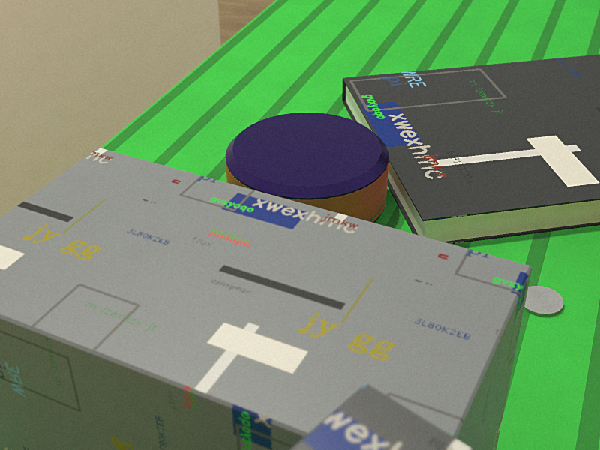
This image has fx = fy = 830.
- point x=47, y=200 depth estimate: 29 cm
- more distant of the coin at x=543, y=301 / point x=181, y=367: the coin at x=543, y=301
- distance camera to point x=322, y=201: 40 cm
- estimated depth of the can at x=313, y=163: 42 cm
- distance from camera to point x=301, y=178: 41 cm
